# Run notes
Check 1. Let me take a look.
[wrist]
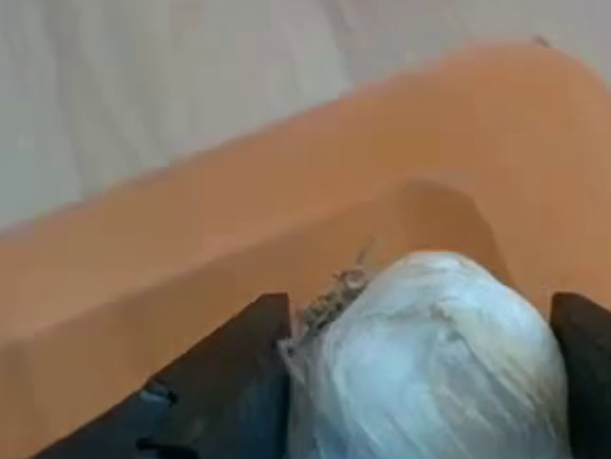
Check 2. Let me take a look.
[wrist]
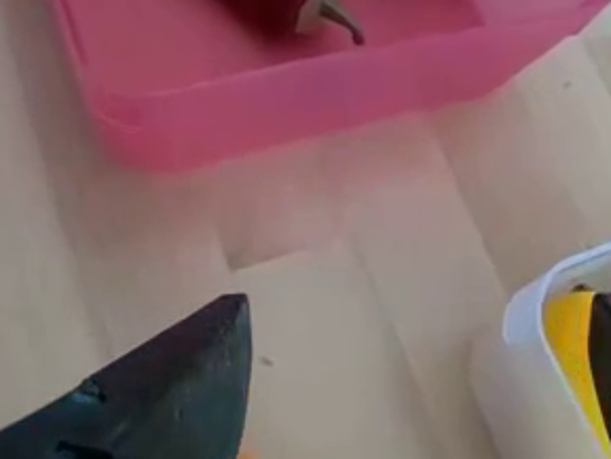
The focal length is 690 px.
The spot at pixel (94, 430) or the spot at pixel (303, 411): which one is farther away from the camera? the spot at pixel (303, 411)
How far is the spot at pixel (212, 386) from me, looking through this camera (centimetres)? approx. 8 centimeters
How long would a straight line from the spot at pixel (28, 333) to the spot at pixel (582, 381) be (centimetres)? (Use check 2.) approx. 17 centimeters
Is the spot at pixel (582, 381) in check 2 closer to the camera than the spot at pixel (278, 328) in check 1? no
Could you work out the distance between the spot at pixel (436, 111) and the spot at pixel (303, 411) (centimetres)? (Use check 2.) approx. 13 centimeters
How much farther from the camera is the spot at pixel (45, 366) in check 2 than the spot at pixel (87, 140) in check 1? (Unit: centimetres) 5 centimeters
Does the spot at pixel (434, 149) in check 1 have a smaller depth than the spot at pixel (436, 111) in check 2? yes
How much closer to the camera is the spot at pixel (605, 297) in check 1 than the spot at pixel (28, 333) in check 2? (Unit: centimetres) 6 centimeters
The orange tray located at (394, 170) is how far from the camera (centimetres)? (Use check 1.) approx. 17 centimeters
